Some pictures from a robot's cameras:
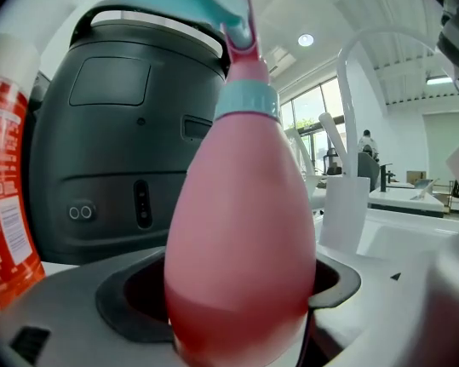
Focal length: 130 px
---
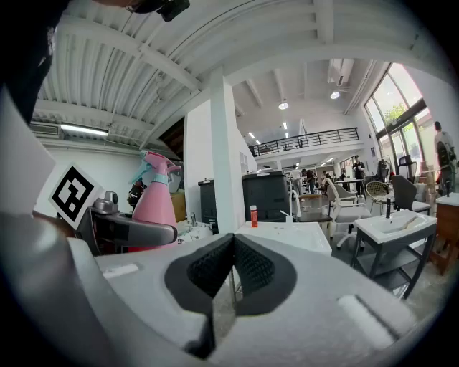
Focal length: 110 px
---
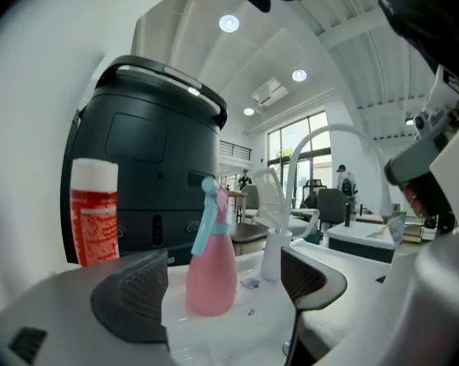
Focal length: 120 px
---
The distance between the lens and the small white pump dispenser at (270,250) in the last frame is 10in.
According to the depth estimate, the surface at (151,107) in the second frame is 64in from the camera.
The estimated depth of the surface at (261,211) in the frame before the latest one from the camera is 46in.
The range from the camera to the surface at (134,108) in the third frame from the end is 8in.
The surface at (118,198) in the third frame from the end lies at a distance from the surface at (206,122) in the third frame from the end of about 10in.
